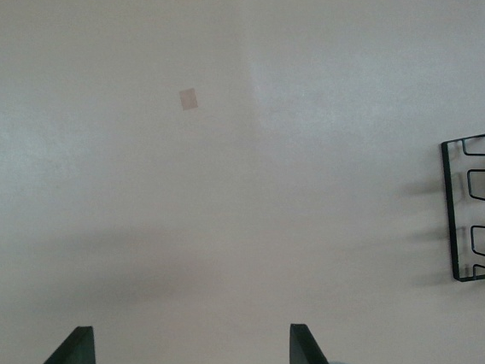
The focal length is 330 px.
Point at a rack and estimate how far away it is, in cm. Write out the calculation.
Location: (458, 211)
Edges: (462, 137), (462, 281)
Size in the image = 281 - 137 = 144 px
Real size ≈ 22.9 cm
Distance = focal length * real size / size in the image = 330 * 22.9 / 144 = 52.5 cm
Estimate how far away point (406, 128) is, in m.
0.507
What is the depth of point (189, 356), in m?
0.562
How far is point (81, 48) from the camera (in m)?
0.503
